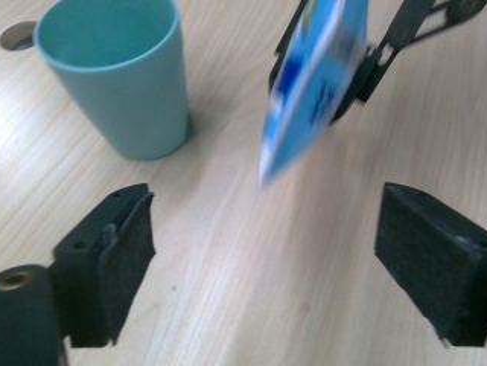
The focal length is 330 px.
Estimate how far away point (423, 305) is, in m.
0.081
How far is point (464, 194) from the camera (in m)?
0.243
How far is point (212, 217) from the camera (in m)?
0.241
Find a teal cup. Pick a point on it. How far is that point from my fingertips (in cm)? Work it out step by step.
Where the fingertips would meet: at (261, 205), depth ~ 11.4 cm
Teal cup: at (108, 41), depth ~ 24.6 cm
Forward = object depth - fingertip depth = 24.6 - 11.4 = 13.2 cm
Right of the fingertips ~ -10.3 cm
Down from the fingertips ~ -11.3 cm
Distance = sqrt(forward**2 + right**2 + down**2) = sqrt(13.2**2 + (-10.3)**2 + (-11.3)**2) = 20.2 cm
